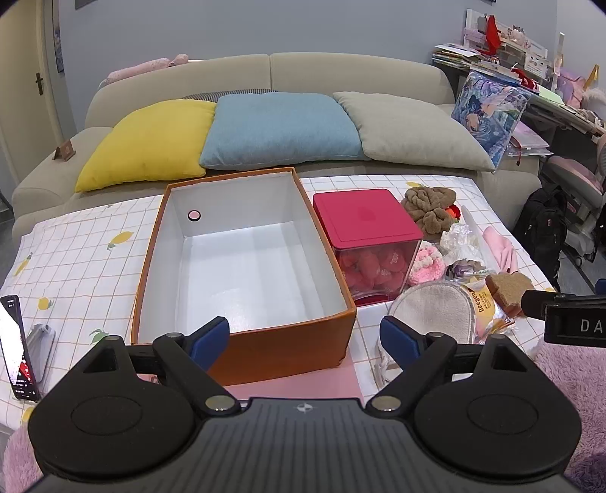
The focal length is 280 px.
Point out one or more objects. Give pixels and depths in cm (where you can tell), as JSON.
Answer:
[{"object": "empty orange box", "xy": [242, 250], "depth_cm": 46.8}, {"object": "phone", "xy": [14, 348]}]

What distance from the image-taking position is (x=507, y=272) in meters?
0.412

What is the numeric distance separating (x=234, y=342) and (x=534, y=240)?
1003 millimetres

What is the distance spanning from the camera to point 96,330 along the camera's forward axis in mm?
337

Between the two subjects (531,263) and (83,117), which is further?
(83,117)

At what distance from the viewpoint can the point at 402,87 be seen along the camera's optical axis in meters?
1.190

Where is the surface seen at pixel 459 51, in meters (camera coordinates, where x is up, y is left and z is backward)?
(1.079, -0.833, -1.053)

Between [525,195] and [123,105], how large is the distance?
71.00 inches

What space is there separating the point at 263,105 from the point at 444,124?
1.838 feet

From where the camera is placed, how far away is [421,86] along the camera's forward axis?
119.4 cm

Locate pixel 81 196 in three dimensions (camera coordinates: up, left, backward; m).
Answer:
(0.171, 0.670, -0.640)

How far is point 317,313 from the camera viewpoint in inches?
14.96

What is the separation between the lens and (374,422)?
53 millimetres

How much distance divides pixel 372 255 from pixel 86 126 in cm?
151.2

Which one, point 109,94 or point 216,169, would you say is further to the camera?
point 109,94

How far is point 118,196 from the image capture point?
62.5 cm

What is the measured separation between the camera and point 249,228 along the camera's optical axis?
50.7 centimetres

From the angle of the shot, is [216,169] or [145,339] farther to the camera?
[216,169]
